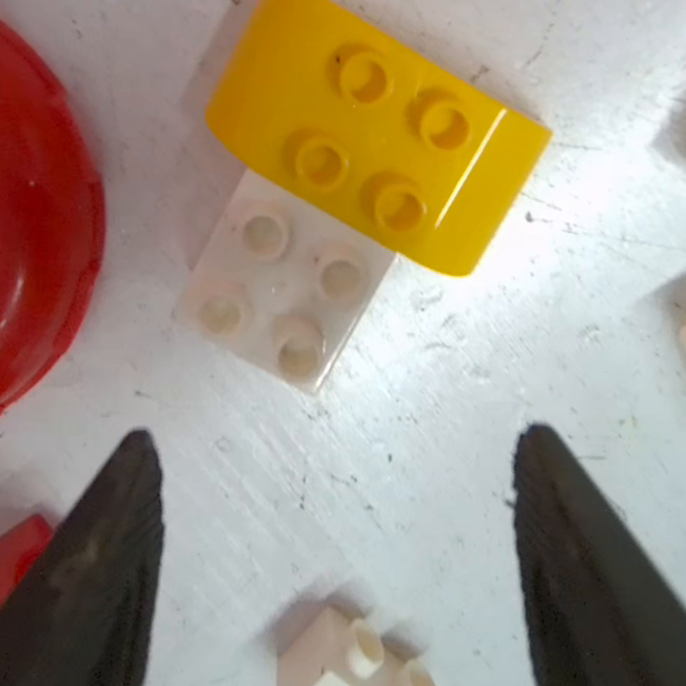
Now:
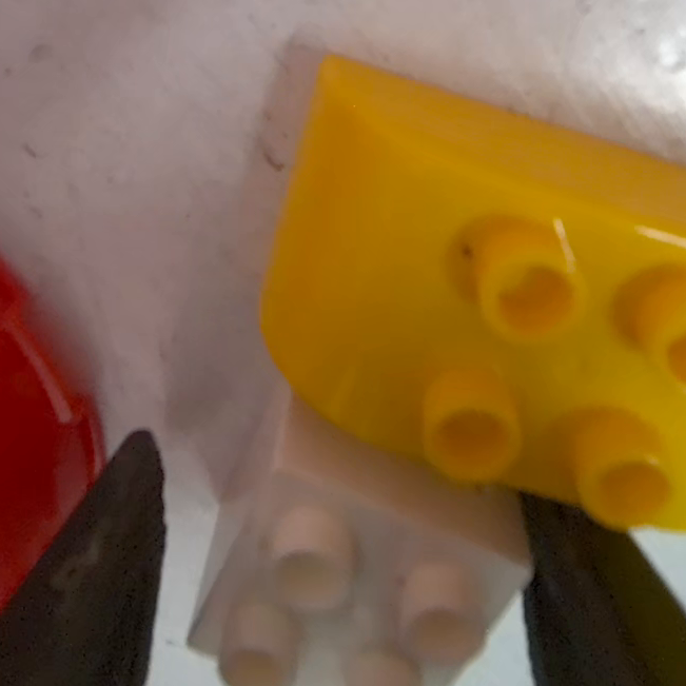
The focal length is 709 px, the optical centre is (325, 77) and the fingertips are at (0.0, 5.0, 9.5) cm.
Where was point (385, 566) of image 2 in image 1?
[308, 232]
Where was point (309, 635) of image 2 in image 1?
[258, 281]
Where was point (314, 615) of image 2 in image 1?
[263, 264]
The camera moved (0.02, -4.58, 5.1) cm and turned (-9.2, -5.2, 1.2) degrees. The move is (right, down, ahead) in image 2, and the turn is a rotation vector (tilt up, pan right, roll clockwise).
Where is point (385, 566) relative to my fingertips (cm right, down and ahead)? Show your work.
Same point in image 1: (308, 232)
Lens distortion: small
Without the rotation = (308, 232) rotated by (9.2, 5.2, -1.2) degrees = (374, 116)
Shift in y = 116 − 566 = -450 px
Pixels from centre = 116 − 77 = 39 px
Depth = (focal length × move down − pixels from centre × move ahead) ÷ shift = (709 × (-4.58) − 39 × 5.1) ÷ (-450) = (-3247.22 − 198.9) ÷ (-450) = -3446.12 ÷ (-450) = 7.7 cm
Right of the camera ≈ 0.6 cm
Down from the camera ≈ 5.0 cm
From the fingertips = (right, down, depth) − fingertips = (0.6, 5.0, 7.7) − (0.0, 5.0, 9.5) = (0.6, 0.0, -1.8) cm
Would closing now pinch that exact spot? yes
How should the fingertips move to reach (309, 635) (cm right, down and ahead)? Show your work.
Same point in image 1: (258, 281)
Lens distortion: small
Without the rotation = (258, 281) rotated by (9.2, 5.2, -1.2) degrees = (327, 162)
Shift in y = 162 − 635 = -473 px
Pixels from centre = 162 − 77 = 85 px
Depth = (focal length × move down − pixels from centre × move ahead) ÷ shift = (709 × (-4.58) − 85 × 5.1) ÷ (-473) = (-3247.22 − 433.5) ÷ (-473) = -3680.72 ÷ (-473) = 7.8 cm
Right of the camera ≈ -0.2 cm
Down from the camera ≈ 5.7 cm
From the fingertips = (right, down, depth) − fingertips = (-0.2, 5.7, 7.8) − (0.0, 5.0, 9.5) = (-0.2, 0.7, -1.7) cm
Would closing now pinch that exact spot? yes
